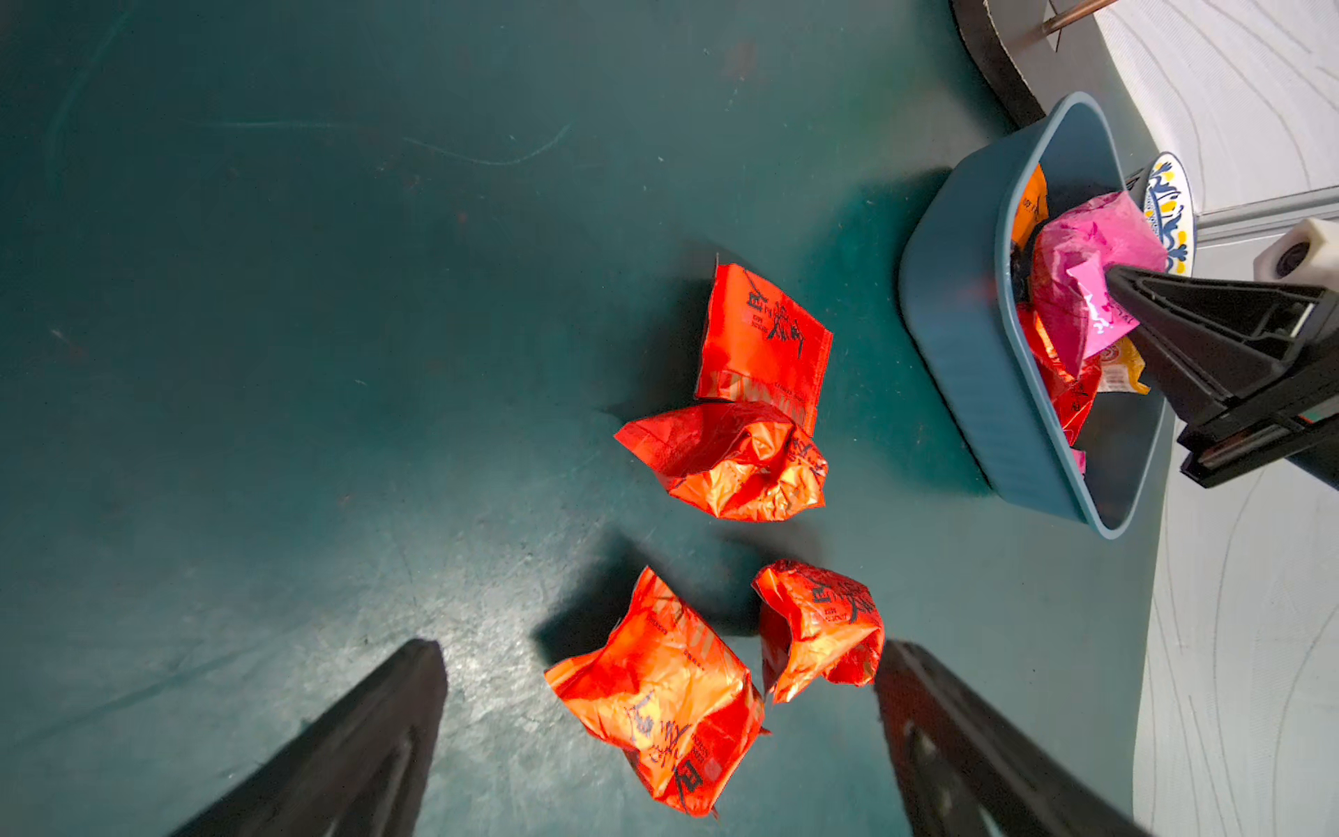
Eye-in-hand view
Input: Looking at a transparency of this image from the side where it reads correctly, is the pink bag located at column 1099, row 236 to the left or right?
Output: right
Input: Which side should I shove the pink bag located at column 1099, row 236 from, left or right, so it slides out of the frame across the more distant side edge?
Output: right
